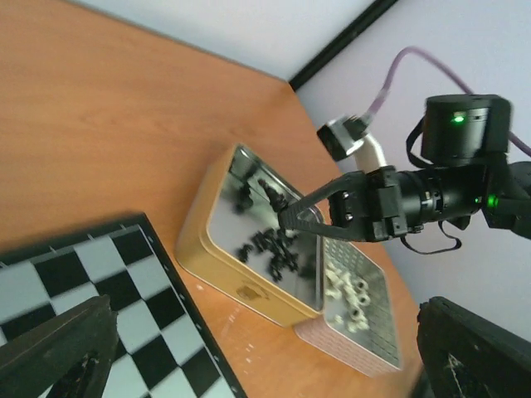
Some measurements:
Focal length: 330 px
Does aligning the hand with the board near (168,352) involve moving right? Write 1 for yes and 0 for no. 0
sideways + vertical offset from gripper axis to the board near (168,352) left: 8.2 centimetres / down: 15.9 centimetres
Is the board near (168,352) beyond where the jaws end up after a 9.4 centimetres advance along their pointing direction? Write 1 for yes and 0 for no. 1
